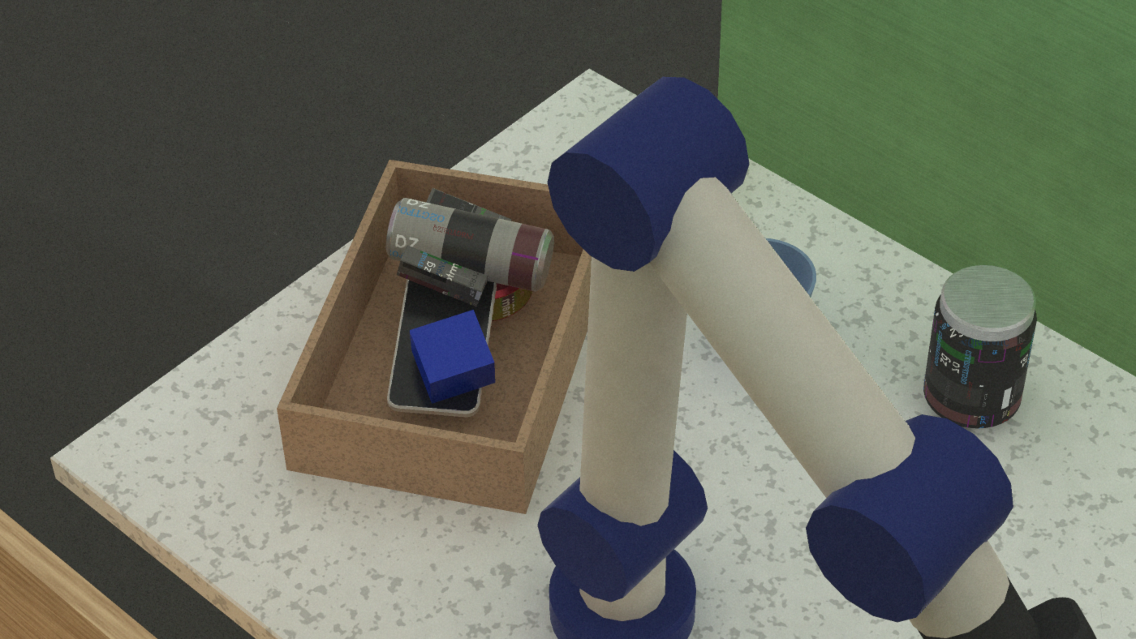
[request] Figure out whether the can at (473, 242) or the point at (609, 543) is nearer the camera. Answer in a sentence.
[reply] Comparing how far the point at (609, 543) and the can at (473, 242) are from the camera, the nearer is the point at (609, 543).
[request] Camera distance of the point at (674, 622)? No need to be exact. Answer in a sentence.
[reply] From where the picture was taken, the point at (674, 622) is about 1.7 meters away.
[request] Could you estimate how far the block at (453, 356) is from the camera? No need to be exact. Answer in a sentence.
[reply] Relative to the camera, the block at (453, 356) sits at a depth of 1.8 meters.
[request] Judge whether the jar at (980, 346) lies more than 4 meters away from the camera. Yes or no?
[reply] No
